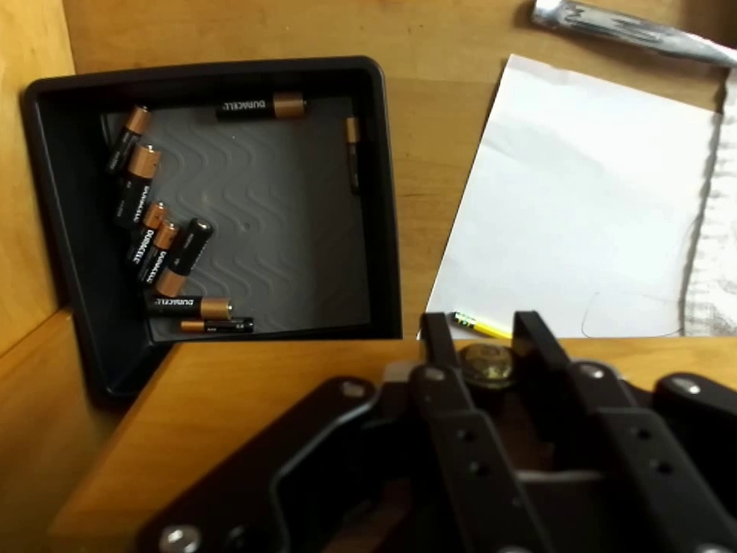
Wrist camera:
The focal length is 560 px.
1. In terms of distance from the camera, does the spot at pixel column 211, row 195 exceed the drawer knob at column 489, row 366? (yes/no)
yes
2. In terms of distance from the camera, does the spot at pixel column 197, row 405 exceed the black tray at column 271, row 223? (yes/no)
no
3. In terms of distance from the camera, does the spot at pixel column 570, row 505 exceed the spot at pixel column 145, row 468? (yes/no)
no
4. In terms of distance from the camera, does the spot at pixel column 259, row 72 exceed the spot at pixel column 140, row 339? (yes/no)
no
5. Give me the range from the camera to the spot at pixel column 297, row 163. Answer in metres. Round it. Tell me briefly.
Around 0.32 m.
